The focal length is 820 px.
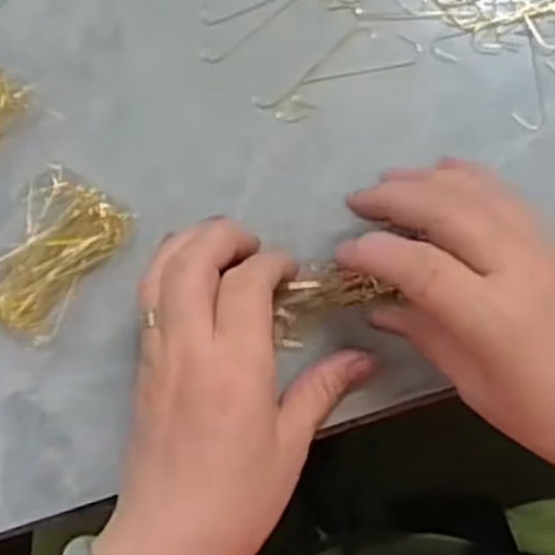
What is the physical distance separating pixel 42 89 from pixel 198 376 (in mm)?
160

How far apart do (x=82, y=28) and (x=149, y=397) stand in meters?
0.177

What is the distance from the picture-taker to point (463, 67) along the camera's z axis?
0.372 metres

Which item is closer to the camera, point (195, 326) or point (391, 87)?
point (195, 326)

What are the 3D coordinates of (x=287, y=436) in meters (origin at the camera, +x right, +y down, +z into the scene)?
(0.004, 0.064, 0.326)

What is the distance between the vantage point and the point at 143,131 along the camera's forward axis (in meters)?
0.380

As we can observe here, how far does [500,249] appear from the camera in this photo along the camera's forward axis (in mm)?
304

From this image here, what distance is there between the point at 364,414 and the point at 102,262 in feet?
0.441

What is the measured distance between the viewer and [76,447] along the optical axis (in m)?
0.364

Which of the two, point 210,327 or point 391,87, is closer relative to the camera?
point 210,327

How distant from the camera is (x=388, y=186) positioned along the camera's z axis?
32.6 centimetres

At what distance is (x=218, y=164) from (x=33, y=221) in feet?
0.278

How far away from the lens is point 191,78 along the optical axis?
38.3cm

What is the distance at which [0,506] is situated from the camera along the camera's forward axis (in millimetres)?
363

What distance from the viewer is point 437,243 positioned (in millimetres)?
311

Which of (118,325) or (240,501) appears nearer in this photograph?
(240,501)

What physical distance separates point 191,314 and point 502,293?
0.387 feet

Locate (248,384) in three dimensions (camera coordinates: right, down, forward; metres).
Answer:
(-0.010, 0.040, 0.306)

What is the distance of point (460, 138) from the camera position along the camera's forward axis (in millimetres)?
366

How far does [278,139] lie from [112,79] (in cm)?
8.1

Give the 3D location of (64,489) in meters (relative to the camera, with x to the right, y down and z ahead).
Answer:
(-0.091, 0.092, 0.361)
